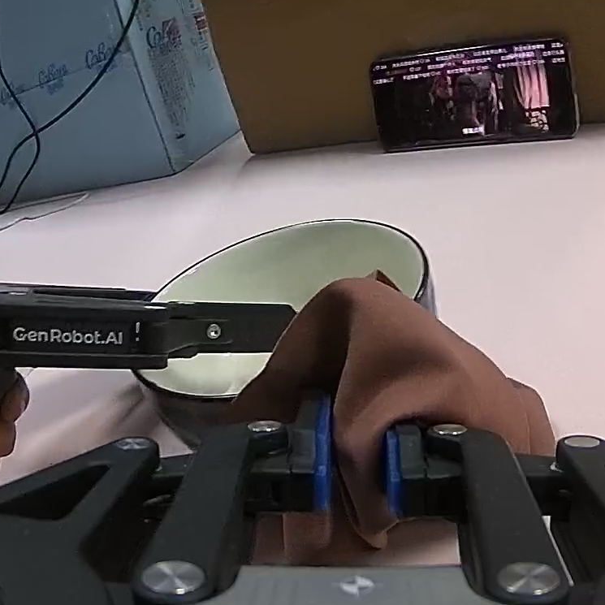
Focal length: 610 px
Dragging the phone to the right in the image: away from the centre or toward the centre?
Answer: away from the centre
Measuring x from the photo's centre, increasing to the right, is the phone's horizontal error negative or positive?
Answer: positive
